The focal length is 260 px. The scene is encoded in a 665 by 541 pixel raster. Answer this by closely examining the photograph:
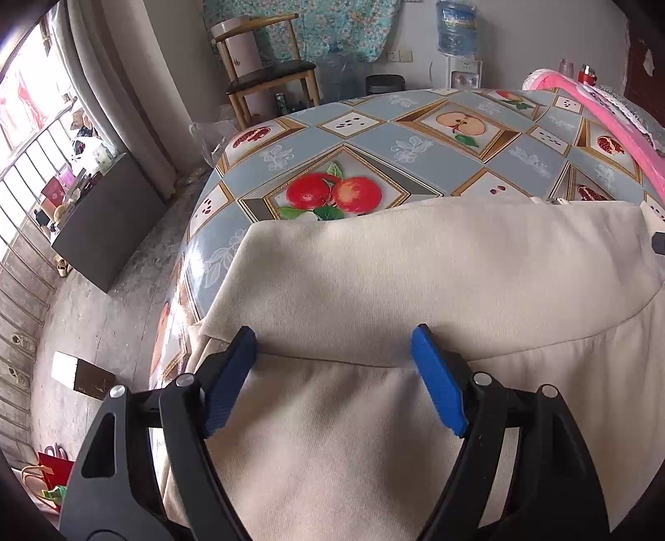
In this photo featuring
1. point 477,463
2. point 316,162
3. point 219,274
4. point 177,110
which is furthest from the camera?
point 177,110

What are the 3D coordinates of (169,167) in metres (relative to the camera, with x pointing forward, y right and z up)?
(1.207, -0.978, 0.580)

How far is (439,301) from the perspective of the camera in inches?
4.49

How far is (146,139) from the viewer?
0.97 m

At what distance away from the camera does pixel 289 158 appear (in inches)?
10.42

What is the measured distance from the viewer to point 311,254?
0.15m

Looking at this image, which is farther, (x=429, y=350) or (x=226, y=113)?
(x=226, y=113)

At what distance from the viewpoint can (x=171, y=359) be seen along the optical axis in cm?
15.1

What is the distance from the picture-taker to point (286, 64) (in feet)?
3.18

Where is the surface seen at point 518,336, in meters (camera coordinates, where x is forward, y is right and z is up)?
(0.092, 0.084, -0.033)

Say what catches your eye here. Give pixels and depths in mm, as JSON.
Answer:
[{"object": "fruit-print tablecloth", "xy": [374, 142], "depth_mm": 259}]

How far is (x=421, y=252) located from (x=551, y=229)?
0.09 meters

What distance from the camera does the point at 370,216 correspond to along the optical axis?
14.7cm

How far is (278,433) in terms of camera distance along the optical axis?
0.09 m

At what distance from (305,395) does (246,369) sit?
0.03m

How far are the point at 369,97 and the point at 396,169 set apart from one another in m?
0.21

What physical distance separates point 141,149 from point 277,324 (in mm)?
1359

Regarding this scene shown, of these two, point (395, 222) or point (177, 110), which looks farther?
point (177, 110)
